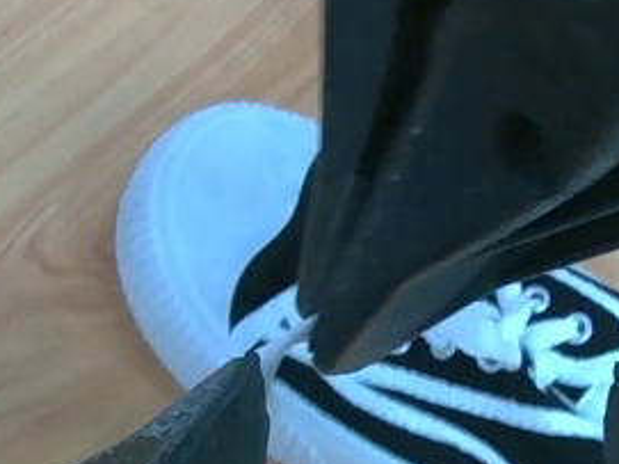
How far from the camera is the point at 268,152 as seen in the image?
0.31 m

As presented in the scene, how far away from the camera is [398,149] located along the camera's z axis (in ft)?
0.36

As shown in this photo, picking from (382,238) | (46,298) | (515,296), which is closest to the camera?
(382,238)

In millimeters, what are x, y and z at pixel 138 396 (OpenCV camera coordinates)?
(-51, 51, 311)

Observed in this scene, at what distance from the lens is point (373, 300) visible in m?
0.13

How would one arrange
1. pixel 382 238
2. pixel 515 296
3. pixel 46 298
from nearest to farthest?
pixel 382 238, pixel 515 296, pixel 46 298

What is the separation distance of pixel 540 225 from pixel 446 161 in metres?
0.03

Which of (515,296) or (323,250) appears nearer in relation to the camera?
(323,250)

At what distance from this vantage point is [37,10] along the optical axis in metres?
0.36

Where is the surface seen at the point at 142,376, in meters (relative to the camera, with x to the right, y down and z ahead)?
(-0.050, 0.045, 0.315)

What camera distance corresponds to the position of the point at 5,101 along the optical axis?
0.35 m

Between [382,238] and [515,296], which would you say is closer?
[382,238]

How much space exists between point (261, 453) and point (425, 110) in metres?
0.07

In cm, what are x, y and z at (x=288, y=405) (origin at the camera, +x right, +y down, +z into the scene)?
(-0.5, 4.9, 28.4)

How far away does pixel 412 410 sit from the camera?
272 mm

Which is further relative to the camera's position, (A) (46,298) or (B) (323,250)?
(A) (46,298)

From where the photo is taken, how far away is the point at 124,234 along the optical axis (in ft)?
1.01

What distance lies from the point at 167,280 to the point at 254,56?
0.11 metres

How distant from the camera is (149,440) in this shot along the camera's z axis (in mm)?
112

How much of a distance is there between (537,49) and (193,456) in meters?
0.06

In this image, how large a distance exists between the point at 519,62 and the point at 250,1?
1.026ft

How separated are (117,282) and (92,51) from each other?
0.284 ft

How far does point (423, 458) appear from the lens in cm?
27.4
